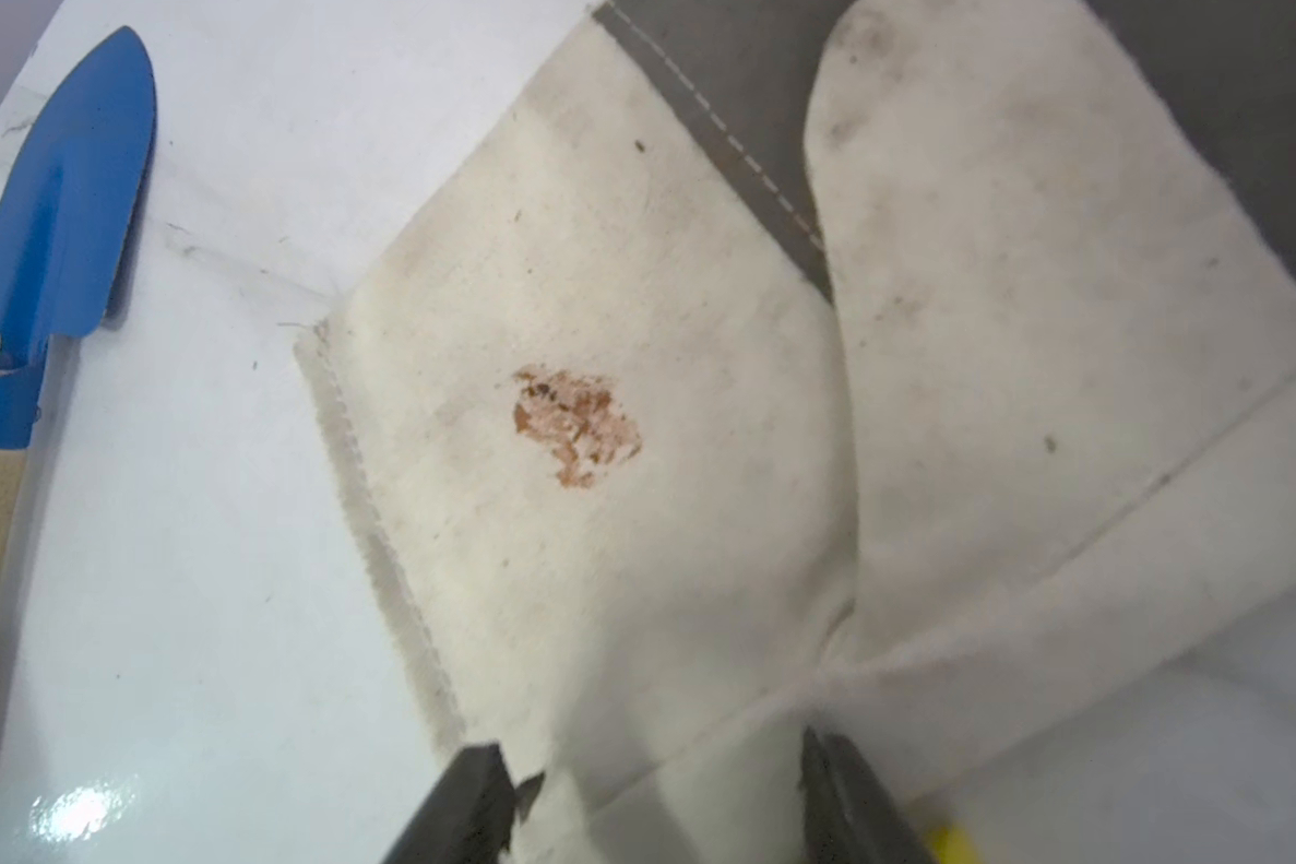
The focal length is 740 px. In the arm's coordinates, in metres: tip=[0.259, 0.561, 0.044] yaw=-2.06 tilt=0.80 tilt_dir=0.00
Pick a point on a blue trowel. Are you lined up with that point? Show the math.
Blue trowel: pixel (67, 201)
Spot straight below the gripper: (695, 762)
Error right in the picture: about -0.199 m
Error up in the picture: about 0.122 m
Picture right, in the arm's axes = (cos(yaw), sin(yaw)) = (cos(-2.06), sin(-2.06)) = (-0.470, -0.883)
Picture up, in the arm's axes = (-sin(yaw), cos(yaw)) = (0.883, -0.470)
Move = error right * picture right + error up * picture up = -0.199 * (-0.470, -0.883) + 0.122 * (0.883, -0.470) = (0.201, 0.118) m
Goal = tip + move = (0.259, 0.561) + (0.201, 0.118) = (0.460, 0.679) m
Distance to move = sqrt(0.201^2 + 0.118^2) = 0.233 m
Lined up (within 0.02 m)? 0.233 >= 0.02, so no
